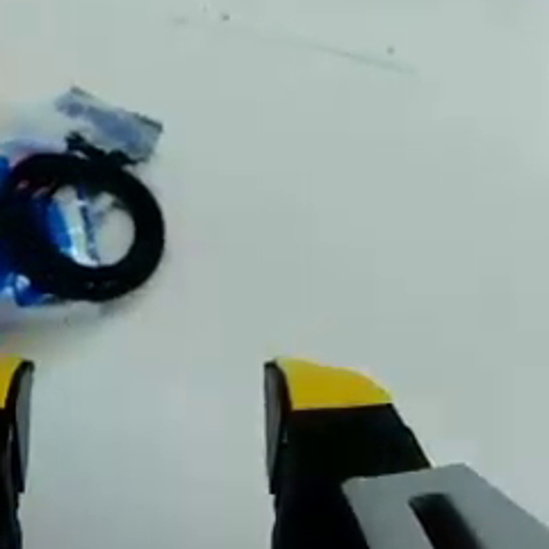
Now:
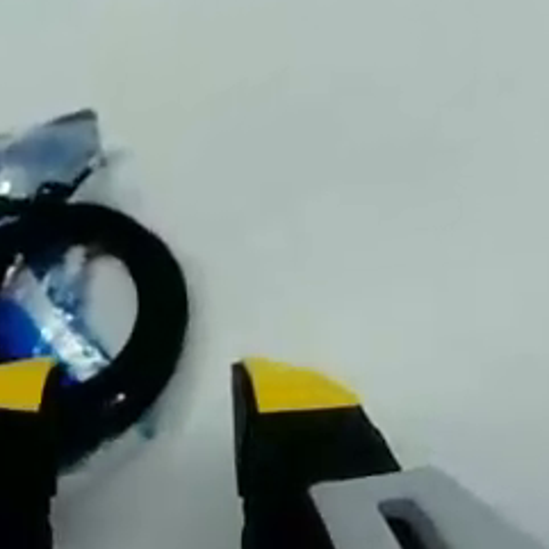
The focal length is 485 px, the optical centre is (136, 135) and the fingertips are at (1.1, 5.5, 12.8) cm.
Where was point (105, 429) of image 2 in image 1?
[82, 295]
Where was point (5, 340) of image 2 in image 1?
[41, 217]
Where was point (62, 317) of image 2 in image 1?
[84, 227]
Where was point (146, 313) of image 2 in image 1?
[133, 254]
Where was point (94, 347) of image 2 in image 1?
[93, 255]
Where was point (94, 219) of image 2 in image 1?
[131, 188]
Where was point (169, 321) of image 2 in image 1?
[150, 263]
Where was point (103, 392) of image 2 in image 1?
[86, 278]
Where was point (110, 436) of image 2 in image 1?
[83, 299]
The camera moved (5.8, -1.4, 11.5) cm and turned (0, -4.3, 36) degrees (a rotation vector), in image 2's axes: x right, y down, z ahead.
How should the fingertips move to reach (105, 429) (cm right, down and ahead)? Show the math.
In image 1: (82, 295)
Lens distortion: too large to triangulate
Estimated depth ≈ 13.5 cm
Right of the camera ≈ -1.0 cm
Down from the camera ≈ 9.4 cm
Offset = (right, down, depth) − fingertips = (-1.0, 9.4, 13.5) − (1.1, 5.5, 12.8) = (-2.1, 3.9, 0.7) cm
If I closed now, would that point be between the fingertips? no
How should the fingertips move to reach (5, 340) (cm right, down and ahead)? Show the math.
In image 1: (41, 217)
Lens distortion: too large to triangulate
Estimated depth ≈ 17.5 cm
Right of the camera ≈ -5.2 cm
Down from the camera ≈ 8.1 cm
Offset = (right, down, depth) − fingertips = (-5.2, 8.1, 17.5) − (1.1, 5.5, 12.8) = (-6.3, 2.6, 4.7) cm
If I closed now, would that point be between the fingertips? no
